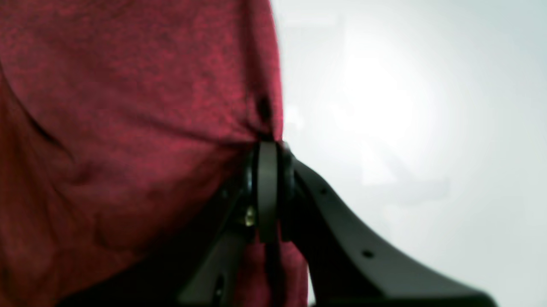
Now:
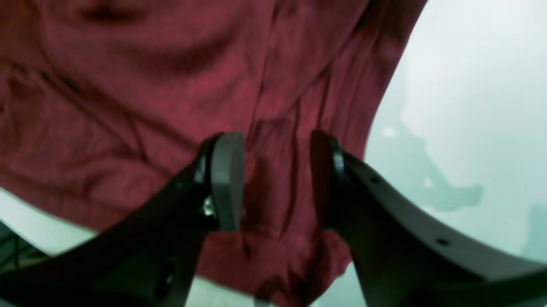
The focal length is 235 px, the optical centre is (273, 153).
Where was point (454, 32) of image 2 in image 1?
out of view
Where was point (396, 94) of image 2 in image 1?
out of view
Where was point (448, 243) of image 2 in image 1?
on the gripper
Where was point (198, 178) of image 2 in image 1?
on the gripper
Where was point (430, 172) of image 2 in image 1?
out of view
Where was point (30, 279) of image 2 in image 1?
on the gripper
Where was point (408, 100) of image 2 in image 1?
out of view
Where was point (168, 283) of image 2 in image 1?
on the gripper
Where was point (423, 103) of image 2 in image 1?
out of view
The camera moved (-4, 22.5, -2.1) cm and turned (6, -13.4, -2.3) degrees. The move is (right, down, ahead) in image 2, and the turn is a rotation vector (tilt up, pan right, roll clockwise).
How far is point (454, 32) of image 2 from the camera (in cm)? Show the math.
Same point in image 1: out of view, so can't triangulate
Depth by eye ≈ 15.7 cm
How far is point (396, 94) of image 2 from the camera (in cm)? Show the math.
Same point in image 1: out of view, so can't triangulate
Depth by eye ≈ 16.6 cm
